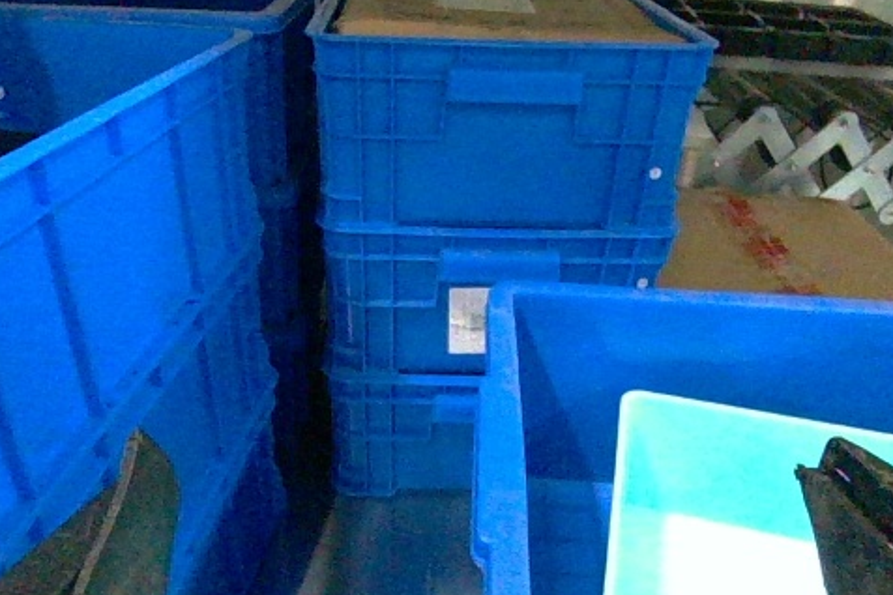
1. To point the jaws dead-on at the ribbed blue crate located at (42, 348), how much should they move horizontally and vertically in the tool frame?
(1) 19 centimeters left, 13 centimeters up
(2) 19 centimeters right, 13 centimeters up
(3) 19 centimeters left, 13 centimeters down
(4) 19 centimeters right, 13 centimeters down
3
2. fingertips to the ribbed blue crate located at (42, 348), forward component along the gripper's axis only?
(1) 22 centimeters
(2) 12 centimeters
1
